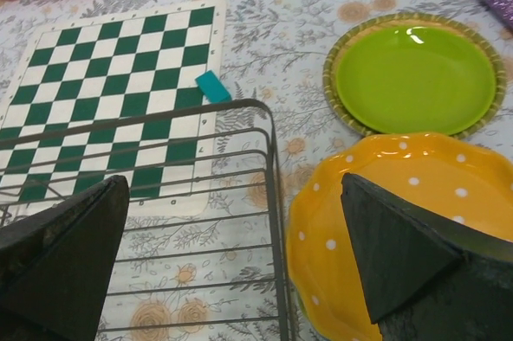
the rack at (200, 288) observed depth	353 mm
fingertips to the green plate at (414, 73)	325 mm
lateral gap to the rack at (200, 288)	left: 32 mm
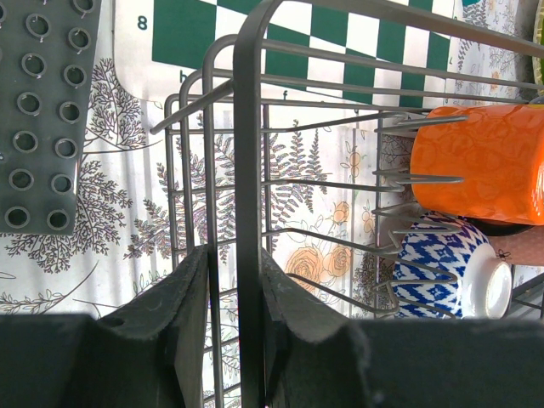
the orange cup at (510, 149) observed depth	239 mm
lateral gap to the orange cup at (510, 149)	right: 184 mm
